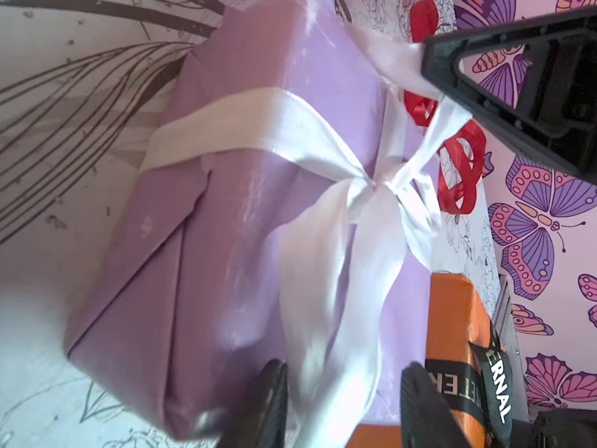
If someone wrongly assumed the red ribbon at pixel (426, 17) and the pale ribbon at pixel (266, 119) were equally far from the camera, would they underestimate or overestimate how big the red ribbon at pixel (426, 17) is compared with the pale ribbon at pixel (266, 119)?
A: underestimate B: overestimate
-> A
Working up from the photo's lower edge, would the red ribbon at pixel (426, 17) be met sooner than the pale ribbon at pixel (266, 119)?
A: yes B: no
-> B
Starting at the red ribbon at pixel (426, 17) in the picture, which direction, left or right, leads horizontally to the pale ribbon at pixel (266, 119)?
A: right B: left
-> B
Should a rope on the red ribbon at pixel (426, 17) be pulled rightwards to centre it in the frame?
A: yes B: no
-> B
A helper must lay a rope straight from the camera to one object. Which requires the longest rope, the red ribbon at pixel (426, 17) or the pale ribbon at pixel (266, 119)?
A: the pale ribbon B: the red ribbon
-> B
